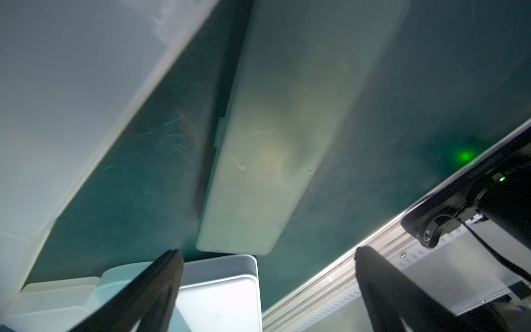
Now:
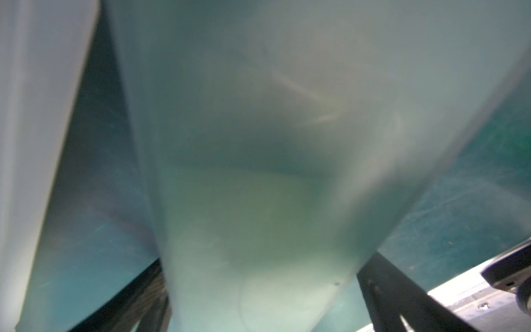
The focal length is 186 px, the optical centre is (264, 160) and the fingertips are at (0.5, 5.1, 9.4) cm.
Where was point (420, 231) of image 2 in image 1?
[360, 171]
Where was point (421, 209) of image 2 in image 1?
[363, 151]
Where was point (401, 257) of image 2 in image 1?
[348, 193]
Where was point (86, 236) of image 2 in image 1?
[157, 129]
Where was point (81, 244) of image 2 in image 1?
[151, 135]
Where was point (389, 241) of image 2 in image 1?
[342, 174]
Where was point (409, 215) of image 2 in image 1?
[356, 154]
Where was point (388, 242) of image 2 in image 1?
[341, 175]
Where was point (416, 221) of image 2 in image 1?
[358, 160]
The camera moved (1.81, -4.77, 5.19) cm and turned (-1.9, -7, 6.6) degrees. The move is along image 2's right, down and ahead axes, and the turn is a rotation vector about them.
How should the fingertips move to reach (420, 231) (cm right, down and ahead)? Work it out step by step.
In image 1: (360, 171)
Lens distortion: small
Corrected for the turn = (360, 171) rotated by (1.9, 7, -6.6) degrees = (391, 152)
Parallax in y = 152 − 231 = -79 px
Pixels from centre = 152 − 160 = -8 px
Depth = (focal length × move down − pixels from centre × move ahead) / parallax = (186 × (-4.77) − (-8) × 5.19) / (-79) = (-887.22 − (-41.52)) / (-79) = -845.7 / (-79) = 10.7 cm
Right of the camera ≈ 9.0 cm
Down from the camera ≈ 3.8 cm
From the fingertips = (right, down, depth) − fingertips = (9.0, 3.8, 10.7) − (0.5, 5.1, 9.4) = (8.5, -1.3, 1.3) cm
Would closing now pinch that exact spot? no
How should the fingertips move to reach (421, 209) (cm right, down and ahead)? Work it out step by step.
In image 1: (363, 151)
Lens distortion: small
Corrected for the turn = (363, 151) rotated by (1.9, 7, -6.6) degrees = (392, 130)
Parallax in y = 130 − 209 = -79 px
Pixels from centre = 130 − 160 = -30 px
Depth = (focal length × move down − pixels from centre × move ahead) / parallax = (186 × (-4.77) − (-30) × 5.19) / (-79) = (-887.22 − (-155.7)) / (-79) = -731.52 / (-79) = 9.3 cm
Right of the camera = (x − centre x) × depth / focal length = (421 − 264) × 9.3 / 186 = 7.9 cm
Down from the camera = (y − centre y) × depth / focal length = (209 − 160) × 9.3 / 186 = 2.5 cm
From the fingertips = (right, down, depth) − fingertips = (7.9, 2.5, 9.3) − (0.5, 5.1, 9.4) = (7.4, -2.6, -0.1) cm
Would closing now pinch that exact spot? no
